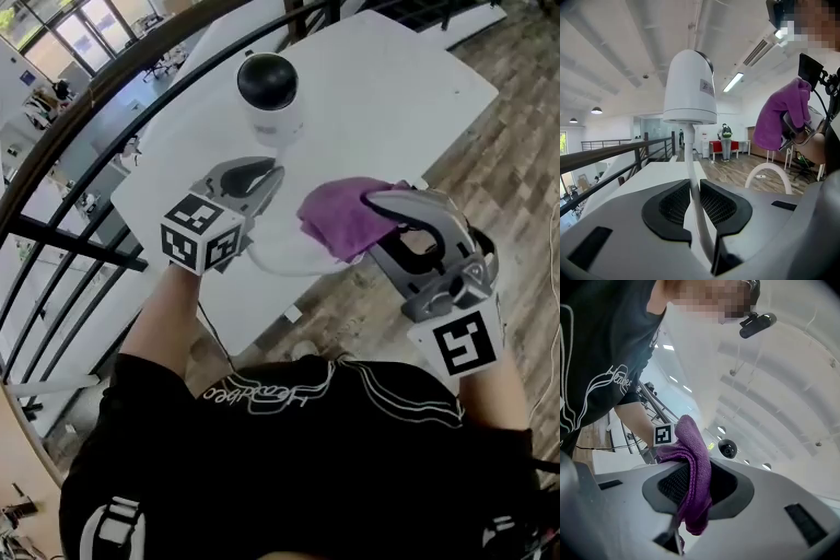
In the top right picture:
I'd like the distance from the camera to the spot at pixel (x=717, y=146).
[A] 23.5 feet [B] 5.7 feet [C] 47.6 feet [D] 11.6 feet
[D]
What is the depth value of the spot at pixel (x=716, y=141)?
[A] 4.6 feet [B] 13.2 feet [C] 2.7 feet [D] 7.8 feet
[B]
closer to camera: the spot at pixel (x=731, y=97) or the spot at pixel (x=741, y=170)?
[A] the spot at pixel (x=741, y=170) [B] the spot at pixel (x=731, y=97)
[A]
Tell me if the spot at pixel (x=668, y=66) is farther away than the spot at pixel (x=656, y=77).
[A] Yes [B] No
[B]
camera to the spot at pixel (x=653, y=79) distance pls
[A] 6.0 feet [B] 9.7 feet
[B]
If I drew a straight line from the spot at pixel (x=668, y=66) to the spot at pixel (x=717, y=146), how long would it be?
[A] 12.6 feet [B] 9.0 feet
[A]
